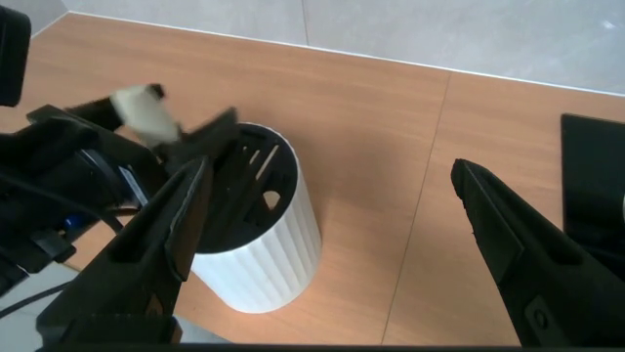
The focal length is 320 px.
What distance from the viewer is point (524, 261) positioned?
0.262 feet

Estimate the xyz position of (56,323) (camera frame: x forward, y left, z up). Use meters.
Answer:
(0.058, 0.047, -0.027)

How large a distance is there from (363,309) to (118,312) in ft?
1.283

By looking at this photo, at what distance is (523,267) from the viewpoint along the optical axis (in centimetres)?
8.0

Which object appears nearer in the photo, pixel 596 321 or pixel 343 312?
pixel 596 321

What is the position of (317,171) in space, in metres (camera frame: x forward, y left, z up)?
(0.521, -0.010, 0.006)

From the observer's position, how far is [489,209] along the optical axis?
95 millimetres

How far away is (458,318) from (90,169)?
0.407 m

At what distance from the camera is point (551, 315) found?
2.80 inches

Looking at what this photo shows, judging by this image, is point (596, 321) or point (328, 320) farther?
point (328, 320)

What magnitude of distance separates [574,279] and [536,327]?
16 millimetres

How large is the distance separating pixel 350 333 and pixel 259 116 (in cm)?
39.0

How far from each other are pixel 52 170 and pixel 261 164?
15.0 cm

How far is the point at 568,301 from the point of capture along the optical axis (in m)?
0.066

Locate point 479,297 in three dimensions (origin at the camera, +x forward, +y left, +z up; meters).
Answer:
(0.391, -0.207, -0.151)

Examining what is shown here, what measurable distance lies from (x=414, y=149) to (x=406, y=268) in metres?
0.193

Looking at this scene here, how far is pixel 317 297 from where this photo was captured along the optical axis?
425 mm

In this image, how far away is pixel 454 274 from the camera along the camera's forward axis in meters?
0.410

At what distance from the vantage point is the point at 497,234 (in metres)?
0.091

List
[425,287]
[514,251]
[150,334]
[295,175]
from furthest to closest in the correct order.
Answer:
[425,287] → [295,175] → [514,251] → [150,334]

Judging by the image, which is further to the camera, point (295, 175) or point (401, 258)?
point (401, 258)

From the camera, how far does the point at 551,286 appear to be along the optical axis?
2.78 inches

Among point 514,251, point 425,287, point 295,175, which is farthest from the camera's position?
point 425,287
